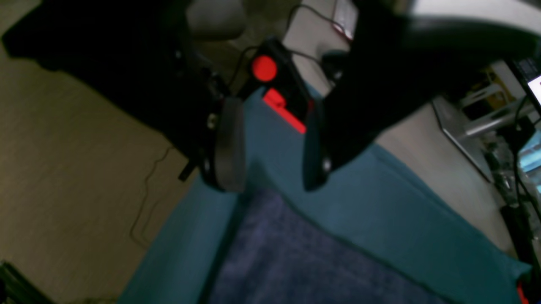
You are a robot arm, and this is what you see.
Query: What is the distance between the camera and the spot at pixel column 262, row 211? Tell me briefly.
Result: The camera is 15.4 centimetres from the spot at pixel column 262, row 211.
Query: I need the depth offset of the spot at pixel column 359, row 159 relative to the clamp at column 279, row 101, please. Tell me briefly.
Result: 5.0 centimetres farther.
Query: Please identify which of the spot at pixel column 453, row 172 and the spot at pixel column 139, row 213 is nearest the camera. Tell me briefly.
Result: The spot at pixel column 453, row 172 is closest.
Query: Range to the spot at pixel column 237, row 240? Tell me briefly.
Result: The spot at pixel column 237, row 240 sits about 13.7 centimetres away.
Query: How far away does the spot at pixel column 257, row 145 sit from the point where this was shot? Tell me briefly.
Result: Depth: 19.6 centimetres.
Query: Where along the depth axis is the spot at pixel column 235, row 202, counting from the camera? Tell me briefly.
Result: Roughly 15.6 centimetres.
